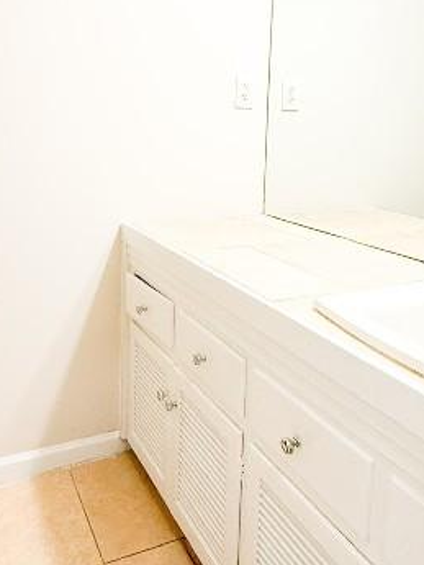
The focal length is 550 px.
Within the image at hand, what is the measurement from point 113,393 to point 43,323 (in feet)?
1.23

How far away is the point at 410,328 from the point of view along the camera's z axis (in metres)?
1.11

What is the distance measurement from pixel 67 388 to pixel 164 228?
2.09 ft

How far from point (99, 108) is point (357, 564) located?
4.54 feet

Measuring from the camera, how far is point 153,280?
1673 mm

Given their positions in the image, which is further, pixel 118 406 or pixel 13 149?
pixel 118 406

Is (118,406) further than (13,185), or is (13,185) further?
(118,406)

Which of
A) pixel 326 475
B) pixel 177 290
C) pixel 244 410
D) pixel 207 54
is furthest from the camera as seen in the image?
pixel 207 54

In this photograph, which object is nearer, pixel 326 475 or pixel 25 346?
pixel 326 475

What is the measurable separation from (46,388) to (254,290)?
102 cm

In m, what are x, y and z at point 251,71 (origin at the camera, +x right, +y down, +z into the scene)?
(0.14, -0.78, 1.92)

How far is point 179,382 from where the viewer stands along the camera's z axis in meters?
1.56

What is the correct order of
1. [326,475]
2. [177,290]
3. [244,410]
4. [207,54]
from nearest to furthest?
1. [326,475]
2. [244,410]
3. [177,290]
4. [207,54]

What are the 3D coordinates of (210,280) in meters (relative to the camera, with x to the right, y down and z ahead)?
(-0.01, -0.01, 1.32)

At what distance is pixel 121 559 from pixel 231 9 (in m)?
1.73

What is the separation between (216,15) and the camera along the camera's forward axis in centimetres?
180

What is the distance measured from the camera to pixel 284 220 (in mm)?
2027

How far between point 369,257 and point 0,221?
111cm

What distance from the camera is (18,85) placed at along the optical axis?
1.59 meters

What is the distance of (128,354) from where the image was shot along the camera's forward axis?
195 centimetres

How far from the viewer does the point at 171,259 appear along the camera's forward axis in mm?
1523

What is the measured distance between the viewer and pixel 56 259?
1.80 metres

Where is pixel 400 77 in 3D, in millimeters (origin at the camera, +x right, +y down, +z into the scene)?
(557, -609, 1552)
